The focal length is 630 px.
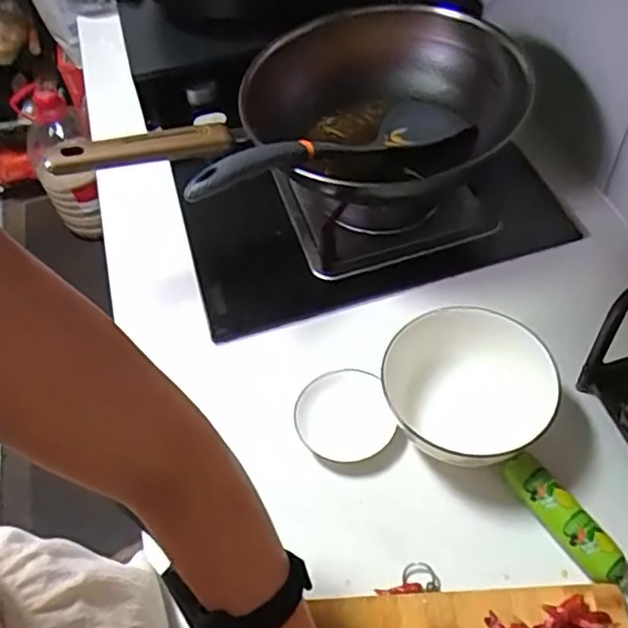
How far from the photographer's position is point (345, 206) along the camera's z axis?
73.3cm

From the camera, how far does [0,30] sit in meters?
1.520

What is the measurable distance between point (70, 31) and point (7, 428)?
4.871ft

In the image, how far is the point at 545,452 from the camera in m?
0.628

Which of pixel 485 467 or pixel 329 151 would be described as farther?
pixel 329 151

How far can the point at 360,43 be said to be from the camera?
797 mm

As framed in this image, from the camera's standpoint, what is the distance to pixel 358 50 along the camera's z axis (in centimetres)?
80.2

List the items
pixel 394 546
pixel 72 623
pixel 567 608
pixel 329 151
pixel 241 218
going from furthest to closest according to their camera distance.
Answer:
pixel 241 218 → pixel 329 151 → pixel 394 546 → pixel 567 608 → pixel 72 623

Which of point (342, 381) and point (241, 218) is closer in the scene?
point (342, 381)

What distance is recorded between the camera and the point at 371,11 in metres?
0.781

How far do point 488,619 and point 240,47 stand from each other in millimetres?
728

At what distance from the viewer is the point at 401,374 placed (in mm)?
605

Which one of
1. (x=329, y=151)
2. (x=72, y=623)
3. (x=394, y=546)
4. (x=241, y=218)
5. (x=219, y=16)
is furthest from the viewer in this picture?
(x=219, y=16)

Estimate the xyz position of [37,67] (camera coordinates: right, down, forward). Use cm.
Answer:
(-68.6, -61.1, 160.5)

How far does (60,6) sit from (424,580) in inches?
58.44

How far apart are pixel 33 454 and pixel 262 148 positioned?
0.397 meters

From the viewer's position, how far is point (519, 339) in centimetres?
56.8

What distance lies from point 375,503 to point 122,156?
405 mm

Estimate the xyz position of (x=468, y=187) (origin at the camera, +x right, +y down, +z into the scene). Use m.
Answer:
(0.183, -0.150, 0.742)

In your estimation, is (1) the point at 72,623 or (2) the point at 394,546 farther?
(2) the point at 394,546

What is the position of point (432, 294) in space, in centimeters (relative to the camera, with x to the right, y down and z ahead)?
(13.5, -2.1, 70.9)

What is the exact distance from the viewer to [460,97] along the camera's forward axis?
0.726 meters

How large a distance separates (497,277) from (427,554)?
0.317 metres
